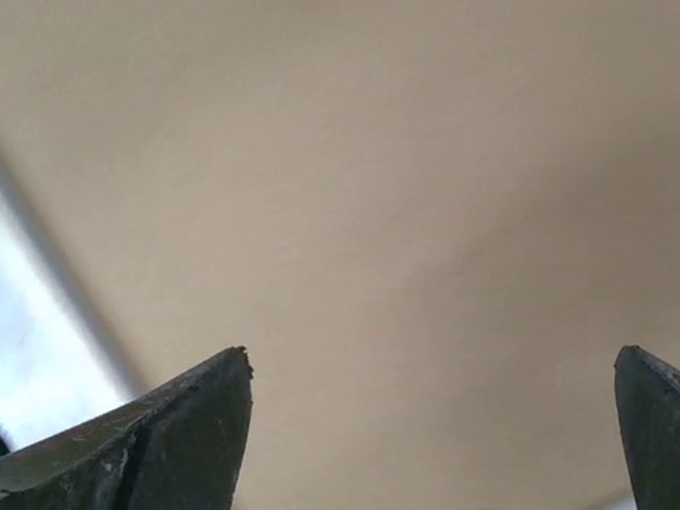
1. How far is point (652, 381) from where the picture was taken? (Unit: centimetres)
That's 11.3 centimetres.
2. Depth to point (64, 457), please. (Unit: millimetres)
The camera is 90 millimetres from point (64, 457).
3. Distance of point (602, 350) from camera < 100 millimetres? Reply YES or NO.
NO
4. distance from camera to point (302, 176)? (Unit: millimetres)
236 millimetres, roughly.
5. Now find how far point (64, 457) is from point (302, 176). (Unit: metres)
approx 0.156 metres
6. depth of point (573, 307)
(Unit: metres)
Maybe 0.212 metres.
